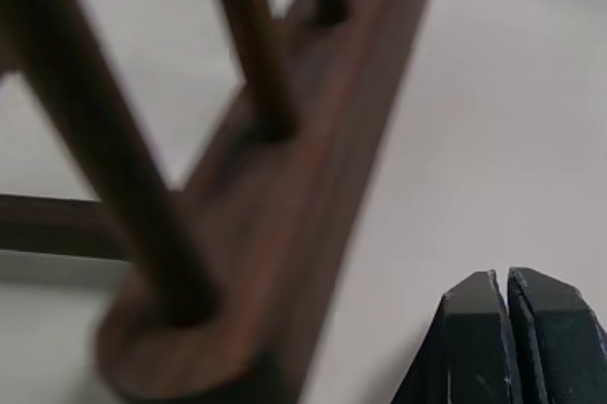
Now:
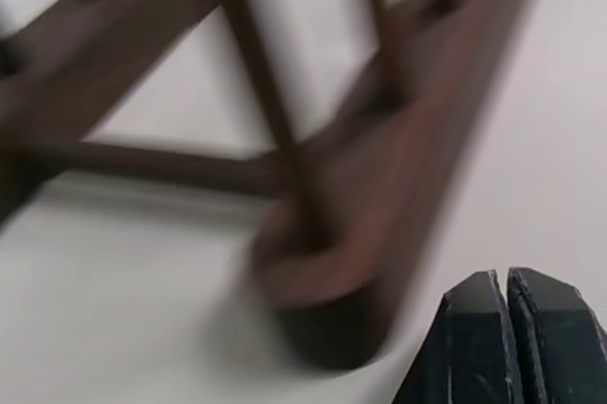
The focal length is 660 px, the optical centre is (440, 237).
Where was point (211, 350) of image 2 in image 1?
out of view
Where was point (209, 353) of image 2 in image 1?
out of view
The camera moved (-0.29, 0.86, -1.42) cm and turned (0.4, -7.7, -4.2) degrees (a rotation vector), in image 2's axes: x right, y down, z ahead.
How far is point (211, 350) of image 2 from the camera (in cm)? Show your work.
Same point in image 1: out of view, so can't triangulate
Estimated depth ≈ 11.9 cm
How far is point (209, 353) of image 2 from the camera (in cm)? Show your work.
Same point in image 1: out of view, so can't triangulate
Estimated depth ≈ 11.9 cm
